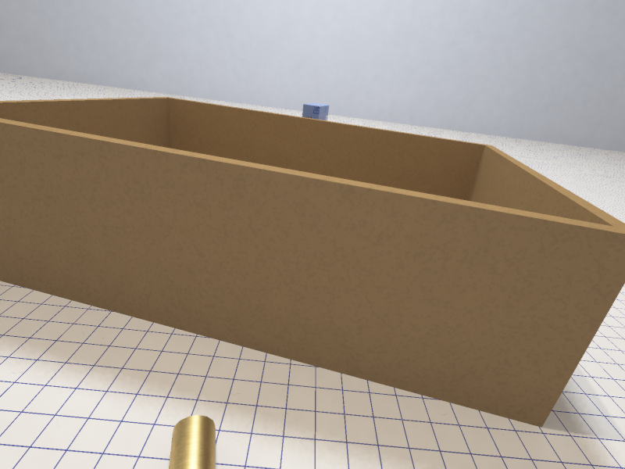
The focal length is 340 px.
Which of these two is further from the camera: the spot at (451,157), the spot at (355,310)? spot at (451,157)
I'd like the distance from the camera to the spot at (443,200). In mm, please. 232
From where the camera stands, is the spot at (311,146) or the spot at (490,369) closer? spot at (490,369)
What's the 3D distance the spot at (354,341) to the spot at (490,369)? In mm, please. 107
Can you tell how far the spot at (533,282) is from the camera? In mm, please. 236
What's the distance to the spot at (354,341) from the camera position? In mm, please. 290
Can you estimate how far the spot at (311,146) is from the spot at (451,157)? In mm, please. 243
